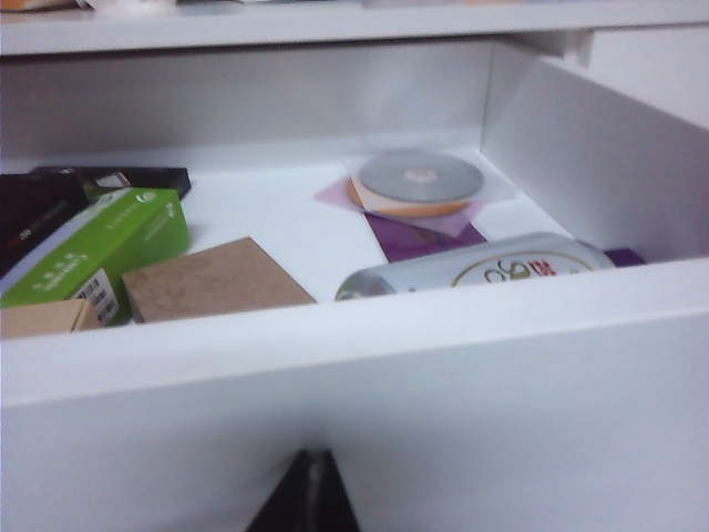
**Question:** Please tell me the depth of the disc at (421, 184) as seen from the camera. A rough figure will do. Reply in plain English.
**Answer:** From the lens, the disc at (421, 184) is about 47 cm away.

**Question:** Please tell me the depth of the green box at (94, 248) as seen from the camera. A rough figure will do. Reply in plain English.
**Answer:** From the lens, the green box at (94, 248) is about 29 cm away.

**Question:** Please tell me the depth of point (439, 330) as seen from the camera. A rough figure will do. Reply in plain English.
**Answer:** From the lens, point (439, 330) is about 10 cm away.

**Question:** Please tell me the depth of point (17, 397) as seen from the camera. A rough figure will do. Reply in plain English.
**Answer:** From the lens, point (17, 397) is about 8 cm away.

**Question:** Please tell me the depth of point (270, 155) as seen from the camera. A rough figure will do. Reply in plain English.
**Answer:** From the lens, point (270, 155) is about 51 cm away.

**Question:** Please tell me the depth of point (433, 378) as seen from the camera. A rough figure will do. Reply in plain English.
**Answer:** From the lens, point (433, 378) is about 10 cm away.

